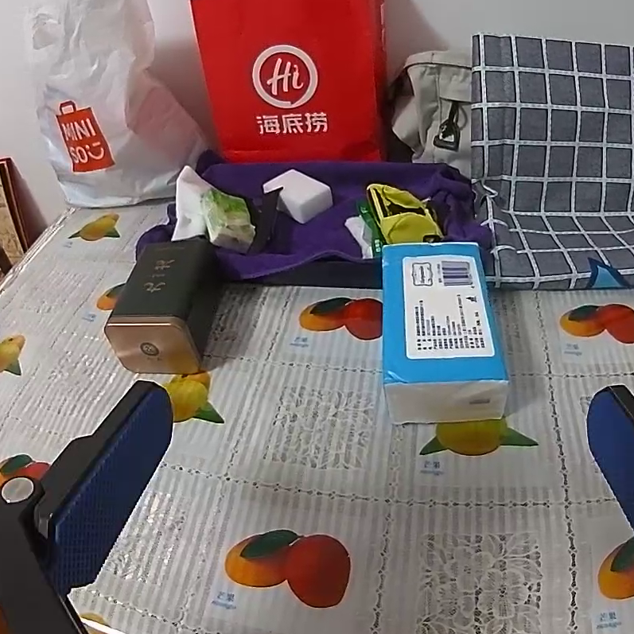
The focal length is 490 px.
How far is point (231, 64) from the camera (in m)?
0.577
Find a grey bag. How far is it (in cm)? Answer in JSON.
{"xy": [430, 91], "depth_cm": 59.5}
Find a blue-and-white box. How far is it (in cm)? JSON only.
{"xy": [443, 356], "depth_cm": 34.2}
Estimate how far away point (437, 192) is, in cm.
56.9
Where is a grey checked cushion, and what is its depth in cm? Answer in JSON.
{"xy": [571, 122], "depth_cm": 53.4}
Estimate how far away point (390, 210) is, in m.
0.504
